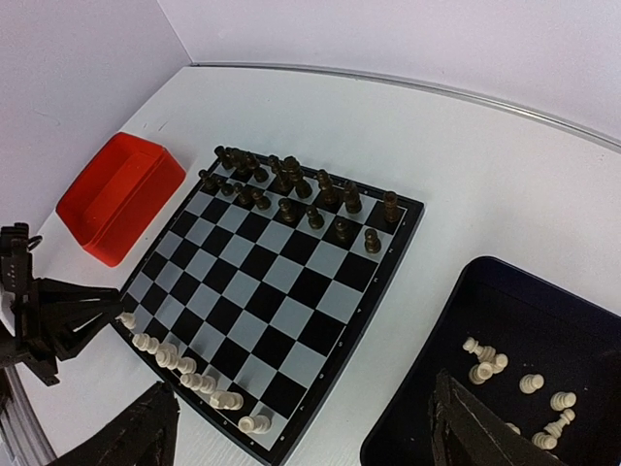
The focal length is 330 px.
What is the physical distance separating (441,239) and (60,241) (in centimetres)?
61.4

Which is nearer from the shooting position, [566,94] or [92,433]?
[92,433]

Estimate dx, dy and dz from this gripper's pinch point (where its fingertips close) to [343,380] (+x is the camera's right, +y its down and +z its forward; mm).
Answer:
(35, 74, 175)

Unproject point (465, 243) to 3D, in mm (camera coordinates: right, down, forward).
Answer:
(157, 9, 298)

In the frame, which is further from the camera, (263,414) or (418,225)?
(418,225)

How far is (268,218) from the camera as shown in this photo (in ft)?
1.184

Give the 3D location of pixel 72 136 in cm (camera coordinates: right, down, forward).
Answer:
(-49.1, -20.6, 57.2)

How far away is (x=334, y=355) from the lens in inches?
10.52

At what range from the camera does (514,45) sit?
0.321 m

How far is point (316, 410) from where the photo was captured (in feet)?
0.829

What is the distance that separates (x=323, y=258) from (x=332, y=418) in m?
0.148

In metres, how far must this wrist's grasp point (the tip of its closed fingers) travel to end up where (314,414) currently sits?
0.185

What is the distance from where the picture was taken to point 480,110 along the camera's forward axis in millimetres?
378

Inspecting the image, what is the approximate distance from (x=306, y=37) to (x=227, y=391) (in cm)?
54.3

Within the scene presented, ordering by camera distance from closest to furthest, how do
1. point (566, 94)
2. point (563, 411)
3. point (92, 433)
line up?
point (563, 411) → point (92, 433) → point (566, 94)

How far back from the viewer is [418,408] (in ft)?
0.773

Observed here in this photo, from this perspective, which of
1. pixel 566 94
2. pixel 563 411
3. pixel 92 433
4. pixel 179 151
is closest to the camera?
pixel 563 411

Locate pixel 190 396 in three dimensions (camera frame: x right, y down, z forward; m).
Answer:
(-0.108, 0.156, 0.281)

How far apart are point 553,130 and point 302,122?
13.59 inches

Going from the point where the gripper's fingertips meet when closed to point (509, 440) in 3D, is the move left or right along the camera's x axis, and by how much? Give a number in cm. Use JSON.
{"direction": "right", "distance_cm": 4.7}

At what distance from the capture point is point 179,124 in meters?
0.560

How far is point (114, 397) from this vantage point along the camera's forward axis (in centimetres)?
31.6

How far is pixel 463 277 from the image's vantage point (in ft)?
0.745

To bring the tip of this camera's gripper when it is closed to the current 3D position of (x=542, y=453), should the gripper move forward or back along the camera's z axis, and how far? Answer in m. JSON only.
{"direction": "back", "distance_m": 0.045}

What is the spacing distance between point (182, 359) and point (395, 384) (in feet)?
0.634

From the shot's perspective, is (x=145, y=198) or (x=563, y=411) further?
(x=145, y=198)

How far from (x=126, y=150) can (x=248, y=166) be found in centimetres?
32.2
